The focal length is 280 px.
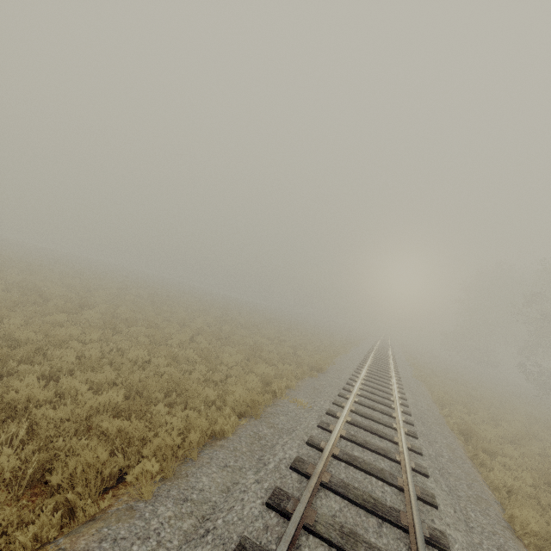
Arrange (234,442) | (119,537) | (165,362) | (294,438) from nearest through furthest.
(119,537) < (234,442) < (294,438) < (165,362)

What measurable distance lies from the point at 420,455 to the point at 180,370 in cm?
743

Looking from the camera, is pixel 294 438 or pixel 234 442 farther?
pixel 294 438

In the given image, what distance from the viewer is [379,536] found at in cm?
388

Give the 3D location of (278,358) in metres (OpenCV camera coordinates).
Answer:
(0.15, 4.25, 14.09)

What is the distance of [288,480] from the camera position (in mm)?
4531

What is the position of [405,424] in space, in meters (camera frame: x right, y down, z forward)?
(4.13, 4.76, 8.78)

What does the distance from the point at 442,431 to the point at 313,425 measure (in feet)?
19.4

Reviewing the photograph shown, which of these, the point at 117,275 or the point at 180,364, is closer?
the point at 180,364

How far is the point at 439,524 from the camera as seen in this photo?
4492mm

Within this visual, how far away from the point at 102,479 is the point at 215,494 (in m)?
1.77

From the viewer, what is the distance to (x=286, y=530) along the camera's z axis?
326 cm

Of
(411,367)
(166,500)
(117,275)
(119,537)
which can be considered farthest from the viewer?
(117,275)

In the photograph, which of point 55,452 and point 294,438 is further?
point 294,438

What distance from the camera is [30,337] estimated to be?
8.02 metres

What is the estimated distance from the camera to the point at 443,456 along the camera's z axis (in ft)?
24.8

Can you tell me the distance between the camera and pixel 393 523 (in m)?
4.17

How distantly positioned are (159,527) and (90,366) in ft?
17.5

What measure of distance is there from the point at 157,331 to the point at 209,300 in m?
21.7

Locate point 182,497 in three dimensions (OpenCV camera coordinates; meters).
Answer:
(-1.28, 3.06, 3.80)

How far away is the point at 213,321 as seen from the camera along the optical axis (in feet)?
63.7
